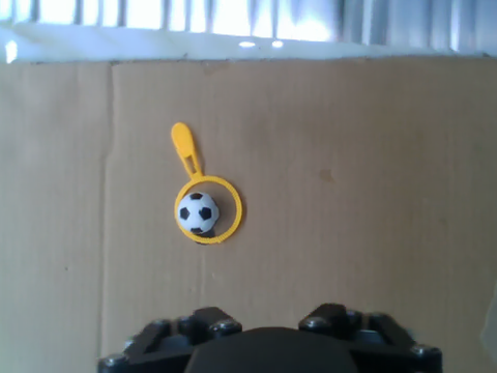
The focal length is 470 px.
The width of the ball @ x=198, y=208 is 3 cm.
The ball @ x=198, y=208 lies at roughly 38 cm from the camera.
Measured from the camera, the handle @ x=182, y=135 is 41 cm away.
